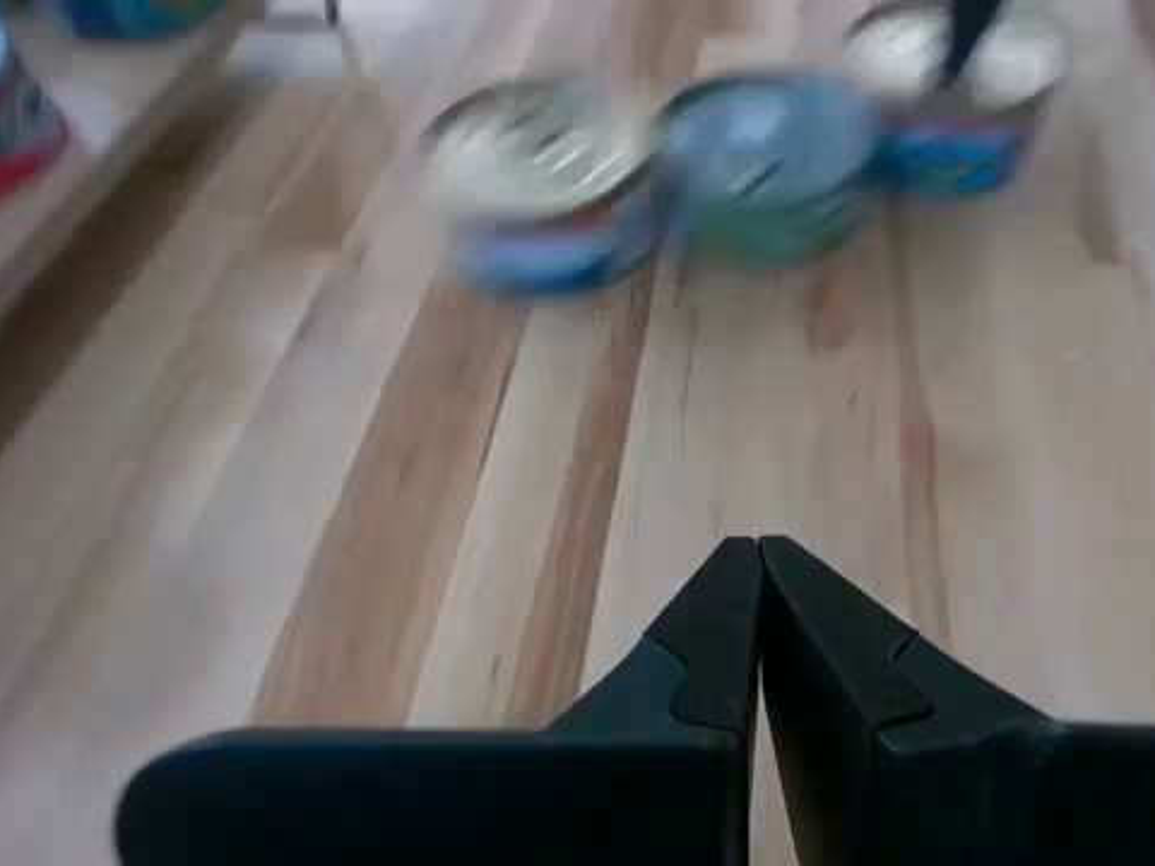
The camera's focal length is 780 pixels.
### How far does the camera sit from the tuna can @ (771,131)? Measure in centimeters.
28.6

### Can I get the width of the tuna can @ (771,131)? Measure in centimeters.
7.0

